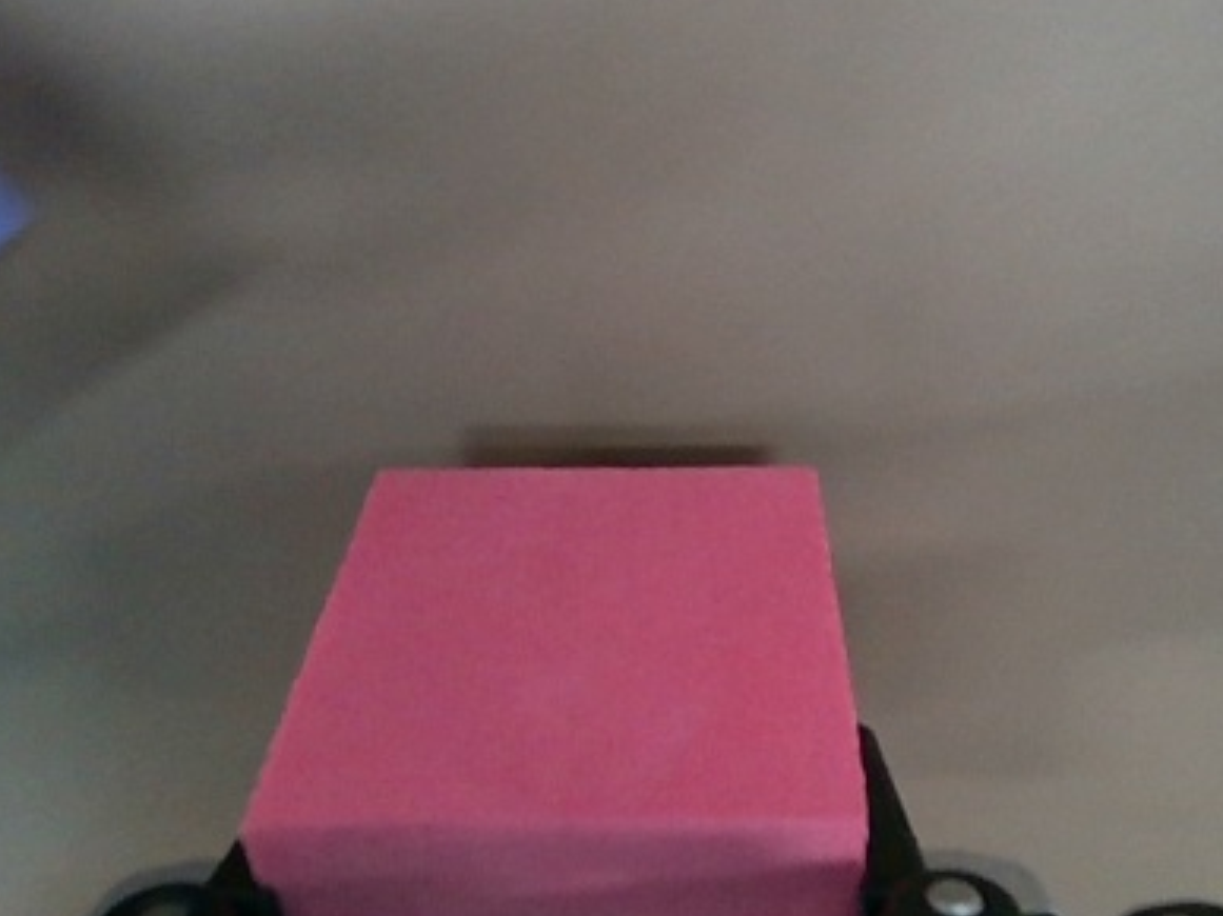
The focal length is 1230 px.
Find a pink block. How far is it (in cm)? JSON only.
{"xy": [557, 813], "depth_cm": 11.1}
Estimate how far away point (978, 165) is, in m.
0.155
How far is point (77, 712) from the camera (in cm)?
20.5
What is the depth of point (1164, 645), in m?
0.187
